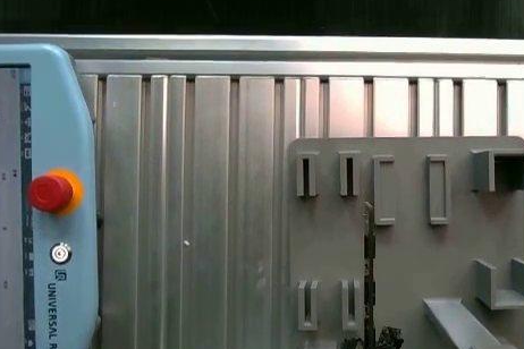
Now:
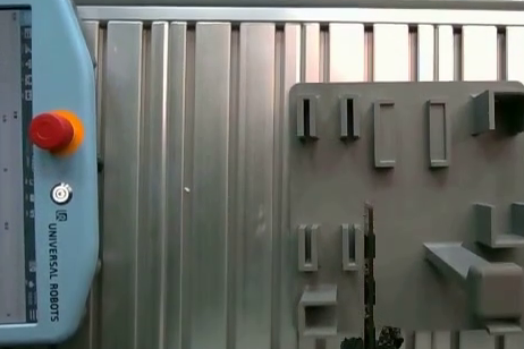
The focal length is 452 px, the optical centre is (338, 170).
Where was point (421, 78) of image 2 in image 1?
[421, 133]
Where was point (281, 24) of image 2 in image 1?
[281, 77]
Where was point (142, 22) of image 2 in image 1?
[141, 75]
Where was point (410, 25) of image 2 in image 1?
[410, 79]
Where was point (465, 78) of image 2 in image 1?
[465, 133]
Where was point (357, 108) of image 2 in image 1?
[357, 165]
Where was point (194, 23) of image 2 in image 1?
[193, 76]
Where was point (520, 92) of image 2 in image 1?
[520, 153]
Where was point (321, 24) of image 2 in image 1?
[321, 77]
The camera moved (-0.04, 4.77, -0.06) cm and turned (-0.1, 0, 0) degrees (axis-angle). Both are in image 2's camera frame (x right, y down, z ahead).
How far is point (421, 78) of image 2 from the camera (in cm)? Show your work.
In image 1: (421, 133)
Lens distortion: small
Without the rotation = (421, 133) rotated by (0.1, 0, 0) degrees = (421, 132)
Disparity in y = 132 − 78 = 54 px
Pixels from centre = 132 − 170 = -38 px
Depth = (focal length × move down − pixels from centre × move ahead) ÷ disparity = (452 × 4.77 − (-38) × (-0.06)) ÷ 54 = (2156.04 − 2.28) ÷ 54 = 2153.76 ÷ 54 = 39.9 cm
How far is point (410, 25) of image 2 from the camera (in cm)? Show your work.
In image 1: (410, 79)
Lens distortion: small
Without the rotation = (410, 79) rotated by (0.1, 0, 0) degrees = (410, 78)
Disparity in y = 78 − 25 = 53 px
Pixels from centre = 78 − 170 = -92 px
Depth = (focal length × move down − pixels from centre × move ahead) ÷ disparity = (452 × 4.77 − (-92) × (-0.06)) ÷ 53 = (2156.04 − 5.52) ÷ 53 = 2150.52 ÷ 53 = 40.6 cm
